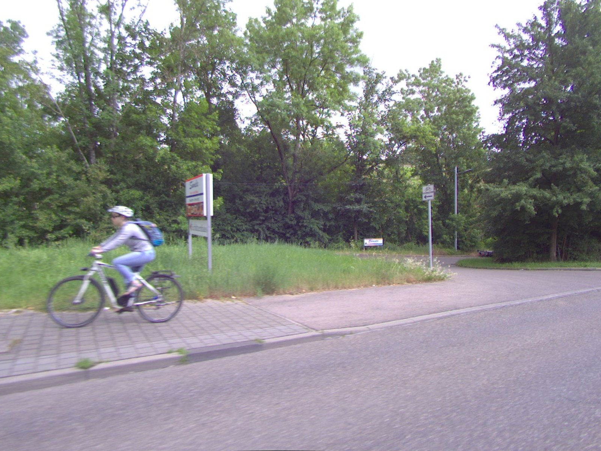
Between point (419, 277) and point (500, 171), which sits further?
point (500, 171)

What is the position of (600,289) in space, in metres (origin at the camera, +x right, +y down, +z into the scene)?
(7.60, 1.56, 9.77)

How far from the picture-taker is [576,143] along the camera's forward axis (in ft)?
60.1

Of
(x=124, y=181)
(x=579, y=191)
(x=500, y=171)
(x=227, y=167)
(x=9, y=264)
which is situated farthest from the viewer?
(x=227, y=167)

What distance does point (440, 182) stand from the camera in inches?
1654

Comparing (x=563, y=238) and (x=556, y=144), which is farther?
(x=563, y=238)

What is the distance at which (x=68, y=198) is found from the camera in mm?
19377

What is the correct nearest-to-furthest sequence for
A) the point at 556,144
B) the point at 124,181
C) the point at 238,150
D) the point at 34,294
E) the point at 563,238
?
the point at 34,294 < the point at 556,144 < the point at 124,181 < the point at 563,238 < the point at 238,150

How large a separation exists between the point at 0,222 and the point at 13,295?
1565 cm

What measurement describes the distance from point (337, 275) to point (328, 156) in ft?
83.2

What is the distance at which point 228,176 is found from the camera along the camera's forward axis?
38.5 m

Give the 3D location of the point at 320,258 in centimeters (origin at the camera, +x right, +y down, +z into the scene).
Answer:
(61, 98, 1146)

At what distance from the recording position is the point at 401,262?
12035 mm

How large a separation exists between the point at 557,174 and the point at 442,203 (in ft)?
72.1

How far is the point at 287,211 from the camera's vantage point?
36.4 m

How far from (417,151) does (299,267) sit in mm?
35491

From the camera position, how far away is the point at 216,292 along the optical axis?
7.79 metres

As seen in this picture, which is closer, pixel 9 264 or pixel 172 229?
pixel 172 229

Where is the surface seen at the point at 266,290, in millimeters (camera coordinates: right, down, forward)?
(-773, 1420, 8333)

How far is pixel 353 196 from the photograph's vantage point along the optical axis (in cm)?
3753

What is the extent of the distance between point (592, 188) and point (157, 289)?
17995 mm

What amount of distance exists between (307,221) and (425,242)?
452 inches

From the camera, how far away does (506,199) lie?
18214 millimetres
